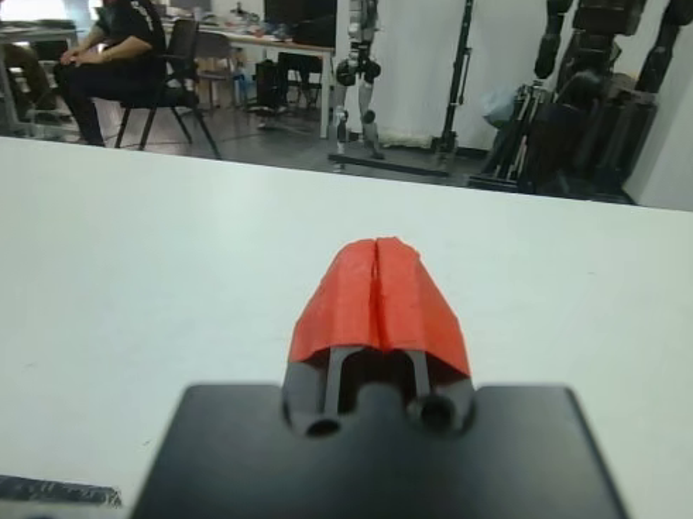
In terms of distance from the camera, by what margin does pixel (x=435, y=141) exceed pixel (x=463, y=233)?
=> Just about 3.08 m.
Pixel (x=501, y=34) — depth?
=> Estimated at 3.15 m.
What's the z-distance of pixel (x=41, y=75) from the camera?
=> 3.55 m from the camera.
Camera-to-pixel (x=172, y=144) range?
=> About 3.15 m from the camera.
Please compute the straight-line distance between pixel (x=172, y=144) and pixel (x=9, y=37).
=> 1.29 m or so.
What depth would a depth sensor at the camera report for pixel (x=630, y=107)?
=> Roughly 2.58 m from the viewpoint.
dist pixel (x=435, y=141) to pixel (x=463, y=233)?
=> approx 3.29 m
